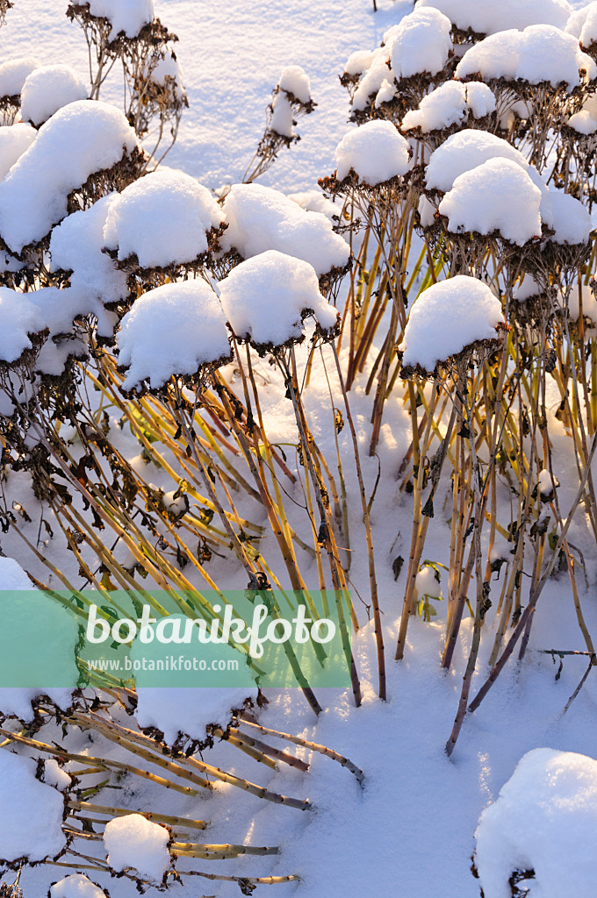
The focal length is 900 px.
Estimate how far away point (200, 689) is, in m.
0.663
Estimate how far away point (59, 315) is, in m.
0.787
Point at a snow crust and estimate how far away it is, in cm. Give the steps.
Position in the image: (280, 228)
Endpoints: (223, 206), (348, 256)
Size in the image = sqrt((348 - 223)^2 + (256 - 206)^2) = 135 px
Physical size ≈ 12.0 cm
Depth = focal length * physical size / size in the image = 900 * 12.0 / 135 = 80.0 cm
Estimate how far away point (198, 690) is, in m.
0.662
